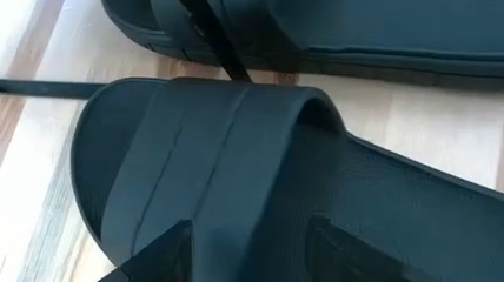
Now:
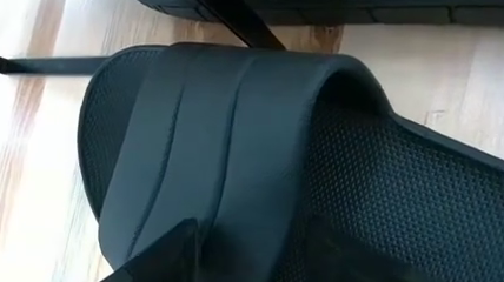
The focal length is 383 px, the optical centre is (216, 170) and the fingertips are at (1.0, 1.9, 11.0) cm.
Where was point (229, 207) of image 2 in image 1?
[220, 209]
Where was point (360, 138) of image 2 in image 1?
[322, 150]
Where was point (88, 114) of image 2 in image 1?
[84, 129]
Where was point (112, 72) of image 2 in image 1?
[109, 94]
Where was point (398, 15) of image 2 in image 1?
[340, 70]
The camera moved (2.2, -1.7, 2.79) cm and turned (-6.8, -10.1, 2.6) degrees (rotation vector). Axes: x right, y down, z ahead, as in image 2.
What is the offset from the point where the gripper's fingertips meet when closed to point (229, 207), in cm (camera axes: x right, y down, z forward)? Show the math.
Same point in image 1: (220, 209)
Lens distortion: small
With the camera's turn undone = (220, 209) rotated by (6.8, 10.1, -2.6) degrees = (289, 162)
Disparity in x = 289 − 229 = 60 px
Pixels from centre = 289 − 216 = 73 px
Depth = (focal length × move right − pixels from centre × move ahead) / disparity = (383 × 2.2 − 73 × 2.79) / 60 = (842.6 − 203.67) / 60 = 638.93 / 60 = 10.6 cm
Right of the camera = (x − centre x) × depth / focal length = (229 − 216) × 10.6 / 383 = 0.4 cm
Down from the camera = (y − centre y) × depth / focal length = (207 − 170) × 10.6 / 383 = 1.0 cm
From the fingertips = (right, down, depth) − fingertips = (0.4, 1.0, 10.6) − (1.0, 1.9, 11.0) = (-0.6, -0.9, -0.4) cm
Is that point where the fingertips would close? yes
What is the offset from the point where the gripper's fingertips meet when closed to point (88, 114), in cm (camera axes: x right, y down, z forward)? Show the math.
Same point in image 1: (84, 129)
Lens distortion: small
With the camera's turn undone = (84, 129) rotated by (6.8, 10.1, -2.6) degrees = (152, 89)
Disparity in x = 152 − 88 = 64 px
Pixels from centre = 152 − 216 = -64 px
Depth = (focal length × move right − pixels from centre × move ahead) / disparity = (383 × 2.2 − (-64) × 2.79) / 64 = (842.6 − (-178.56)) / 64 = 1021.16 / 64 = 16.0 cm
Right of the camera = (x − centre x) × depth / focal length = (88 − 216) × 16.0 / 383 = -5.3 cm
Down from the camera = (y − centre y) × depth / focal length = (114 − 170) × 16.0 / 383 = -2.3 cm
From the fingertips = (right, down, depth) − fingertips = (-5.3, -2.3, 16.0) − (1.0, 1.9, 11.0) = (-6.3, -4.2, 5.0) cm
Is that point where the fingertips would close? no
